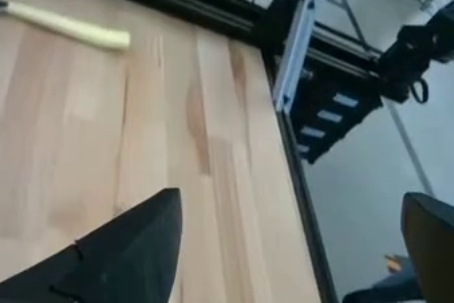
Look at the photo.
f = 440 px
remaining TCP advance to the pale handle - 32.4 centimetres
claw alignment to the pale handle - left by 16.7 centimetres, up by 0.3 centimetres
